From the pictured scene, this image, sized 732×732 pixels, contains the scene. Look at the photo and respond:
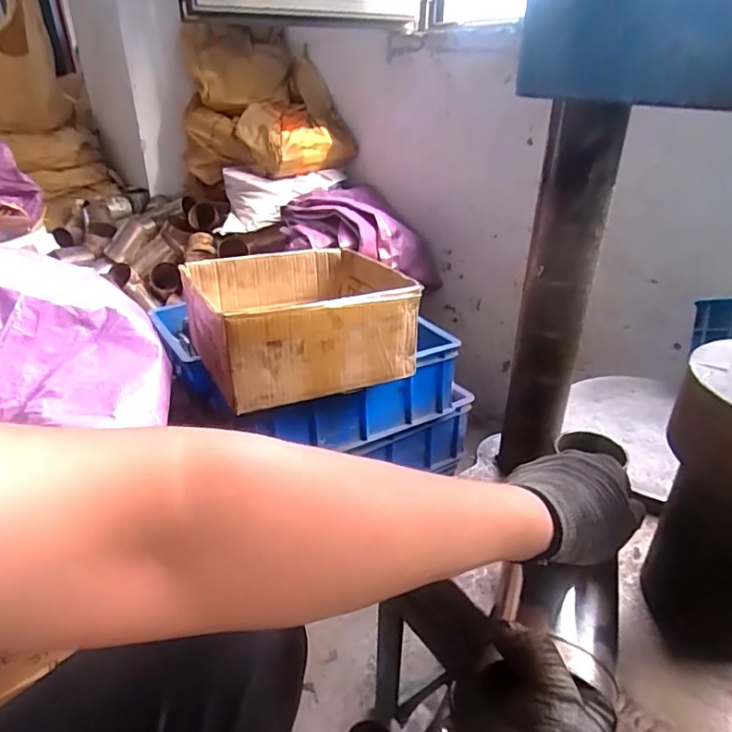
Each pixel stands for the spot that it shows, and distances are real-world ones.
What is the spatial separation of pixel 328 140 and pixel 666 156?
2.967 ft

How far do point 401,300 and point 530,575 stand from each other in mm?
434

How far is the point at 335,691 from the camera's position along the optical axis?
2.753 feet

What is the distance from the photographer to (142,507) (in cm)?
23.4

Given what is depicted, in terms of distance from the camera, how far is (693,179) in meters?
0.92

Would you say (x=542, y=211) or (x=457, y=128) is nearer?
(x=542, y=211)

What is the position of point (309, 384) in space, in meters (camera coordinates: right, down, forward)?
(-0.079, 0.025, 0.746)

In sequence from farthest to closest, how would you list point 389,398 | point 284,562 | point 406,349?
point 389,398, point 406,349, point 284,562

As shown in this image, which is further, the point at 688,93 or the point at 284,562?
the point at 688,93

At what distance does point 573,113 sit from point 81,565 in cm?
46.6

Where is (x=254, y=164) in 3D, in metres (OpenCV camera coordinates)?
(-0.323, -0.584, 1.560)

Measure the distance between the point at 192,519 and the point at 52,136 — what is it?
7.139 ft

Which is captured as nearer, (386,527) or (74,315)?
(386,527)

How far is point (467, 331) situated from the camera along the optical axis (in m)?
1.47

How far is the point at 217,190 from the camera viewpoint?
1734mm

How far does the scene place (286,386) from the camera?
2.387ft

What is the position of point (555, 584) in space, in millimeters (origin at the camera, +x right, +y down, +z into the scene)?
(141, 162, 399)

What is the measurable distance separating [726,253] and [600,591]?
2.640 ft

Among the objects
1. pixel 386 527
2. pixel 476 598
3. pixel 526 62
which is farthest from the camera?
pixel 476 598

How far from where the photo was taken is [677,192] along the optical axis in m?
0.94

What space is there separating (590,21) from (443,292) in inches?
43.51

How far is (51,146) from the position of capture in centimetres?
192.0

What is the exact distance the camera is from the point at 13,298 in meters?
0.68
